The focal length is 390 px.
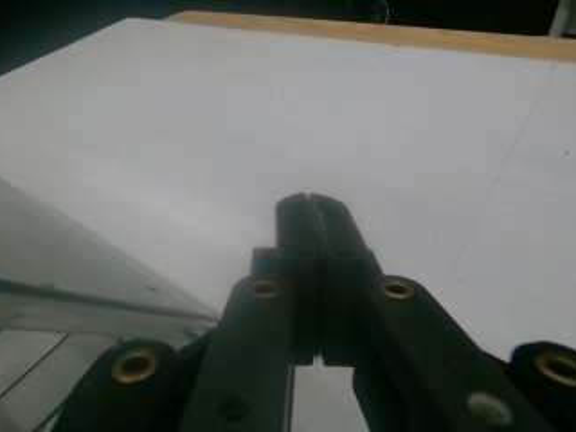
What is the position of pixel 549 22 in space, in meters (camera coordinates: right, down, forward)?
(0.892, -0.661, 1.351)

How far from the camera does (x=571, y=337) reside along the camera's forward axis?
140 millimetres

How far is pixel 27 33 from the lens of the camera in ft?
1.566

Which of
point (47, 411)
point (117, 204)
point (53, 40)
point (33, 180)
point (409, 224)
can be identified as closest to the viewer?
point (47, 411)

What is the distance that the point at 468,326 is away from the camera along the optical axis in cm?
14.7

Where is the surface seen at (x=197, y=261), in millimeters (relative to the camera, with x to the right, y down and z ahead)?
(-44, 22, 188)

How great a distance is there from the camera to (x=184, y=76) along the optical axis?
0.361 meters

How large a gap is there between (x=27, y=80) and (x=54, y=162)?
0.736ft

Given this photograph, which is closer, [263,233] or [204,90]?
[263,233]

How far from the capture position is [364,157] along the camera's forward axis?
23.3cm

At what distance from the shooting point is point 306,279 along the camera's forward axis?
8.0 cm

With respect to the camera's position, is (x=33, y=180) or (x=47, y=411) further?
(x=33, y=180)

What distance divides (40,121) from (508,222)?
361mm

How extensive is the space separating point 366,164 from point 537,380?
0.181 metres

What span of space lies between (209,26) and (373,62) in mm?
241

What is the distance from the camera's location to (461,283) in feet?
0.532

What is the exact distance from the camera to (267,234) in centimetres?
19.5

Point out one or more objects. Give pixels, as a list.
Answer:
- lid (4, 261)
